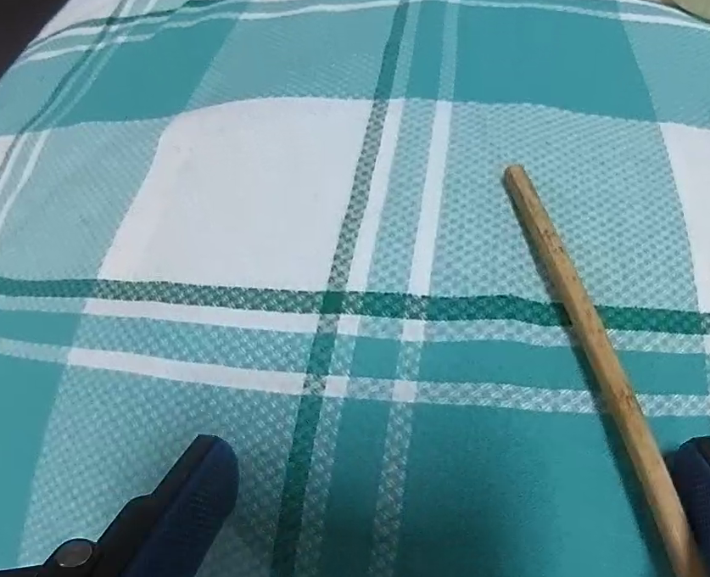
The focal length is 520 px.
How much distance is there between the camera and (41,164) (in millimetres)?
191

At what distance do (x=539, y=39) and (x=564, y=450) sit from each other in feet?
0.506

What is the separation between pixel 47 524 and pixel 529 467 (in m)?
0.124

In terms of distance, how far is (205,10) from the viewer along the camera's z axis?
23.1 centimetres

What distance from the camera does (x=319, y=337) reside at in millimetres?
127

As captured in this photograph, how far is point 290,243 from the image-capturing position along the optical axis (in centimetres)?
14.3

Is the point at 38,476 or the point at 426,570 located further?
the point at 38,476

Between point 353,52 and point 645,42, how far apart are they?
11.8cm

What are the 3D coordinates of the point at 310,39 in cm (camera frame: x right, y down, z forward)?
(-2.1, -10.1, 19.7)

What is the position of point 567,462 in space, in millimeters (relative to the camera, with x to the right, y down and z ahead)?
(44, 38, 101)

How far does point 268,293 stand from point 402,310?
0.117ft

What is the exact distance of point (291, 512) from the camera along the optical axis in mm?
107

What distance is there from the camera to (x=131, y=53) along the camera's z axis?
22.3cm

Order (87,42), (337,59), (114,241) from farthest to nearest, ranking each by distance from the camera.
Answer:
(87,42) > (337,59) > (114,241)

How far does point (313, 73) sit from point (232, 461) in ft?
0.453

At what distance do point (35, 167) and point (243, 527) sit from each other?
175mm

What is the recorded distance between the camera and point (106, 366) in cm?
13.4

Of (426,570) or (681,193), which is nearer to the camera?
(426,570)

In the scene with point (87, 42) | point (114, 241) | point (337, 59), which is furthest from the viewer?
point (87, 42)

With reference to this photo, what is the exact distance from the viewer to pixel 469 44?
0.180m

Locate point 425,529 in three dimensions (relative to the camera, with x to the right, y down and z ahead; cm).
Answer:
(1.3, 5.0, 10.0)

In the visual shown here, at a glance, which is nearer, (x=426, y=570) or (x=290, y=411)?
(x=426, y=570)

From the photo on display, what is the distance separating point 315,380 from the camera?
0.122 metres
